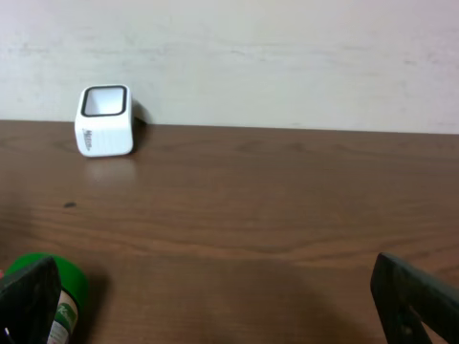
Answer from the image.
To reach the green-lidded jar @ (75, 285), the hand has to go left.
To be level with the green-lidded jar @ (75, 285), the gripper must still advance 0.11 m.
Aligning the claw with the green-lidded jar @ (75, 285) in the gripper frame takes 0.11 m to the left and 0.11 m down.
